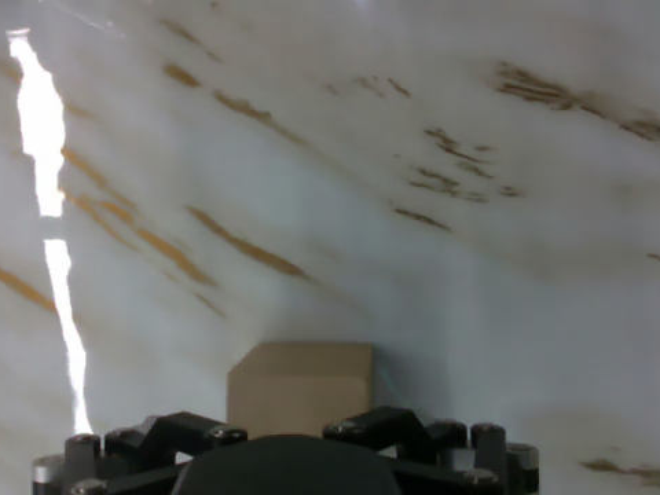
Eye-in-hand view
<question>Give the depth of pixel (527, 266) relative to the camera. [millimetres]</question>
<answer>297 millimetres.</answer>
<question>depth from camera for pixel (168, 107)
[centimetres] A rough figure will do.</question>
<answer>31 centimetres.</answer>
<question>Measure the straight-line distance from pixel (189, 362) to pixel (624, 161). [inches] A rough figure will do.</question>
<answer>9 inches.</answer>
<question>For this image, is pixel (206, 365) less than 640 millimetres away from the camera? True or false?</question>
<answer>True.</answer>
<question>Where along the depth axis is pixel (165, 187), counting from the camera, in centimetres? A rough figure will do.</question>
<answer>31 centimetres.</answer>
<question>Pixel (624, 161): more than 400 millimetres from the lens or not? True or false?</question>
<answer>False.</answer>
